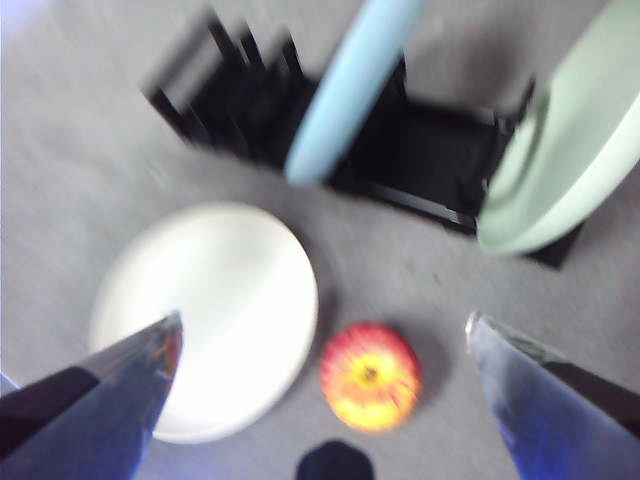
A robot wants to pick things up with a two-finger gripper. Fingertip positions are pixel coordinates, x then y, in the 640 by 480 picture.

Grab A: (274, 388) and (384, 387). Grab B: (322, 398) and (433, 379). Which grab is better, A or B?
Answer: B

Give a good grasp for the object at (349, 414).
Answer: [[334, 429], [413, 330]]

